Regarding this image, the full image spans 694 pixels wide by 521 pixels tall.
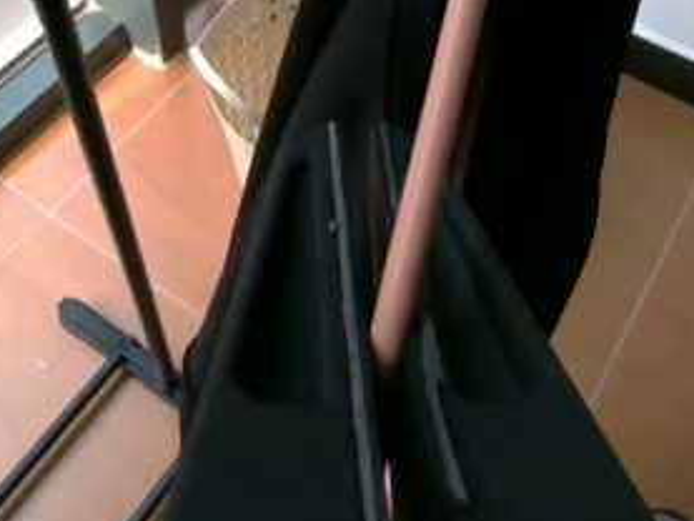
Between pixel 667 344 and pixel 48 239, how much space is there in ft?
3.09

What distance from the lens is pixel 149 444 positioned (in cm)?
109.6

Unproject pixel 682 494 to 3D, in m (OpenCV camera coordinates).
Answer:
(0.425, 0.297, 1.095)

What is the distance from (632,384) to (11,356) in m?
0.88

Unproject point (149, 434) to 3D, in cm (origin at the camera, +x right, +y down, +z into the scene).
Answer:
(-26.9, 23.3, 110.4)

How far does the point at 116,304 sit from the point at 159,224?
0.506ft

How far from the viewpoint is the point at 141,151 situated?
4.497 ft

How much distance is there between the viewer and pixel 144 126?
55.11 inches

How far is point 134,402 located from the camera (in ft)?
3.69

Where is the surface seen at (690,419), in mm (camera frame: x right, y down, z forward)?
(459, 212, 1148)

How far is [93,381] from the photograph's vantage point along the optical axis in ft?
3.67

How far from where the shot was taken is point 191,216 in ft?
4.26

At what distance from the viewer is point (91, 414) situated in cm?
111.3

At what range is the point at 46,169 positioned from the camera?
4.385ft

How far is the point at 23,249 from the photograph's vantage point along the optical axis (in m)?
1.25
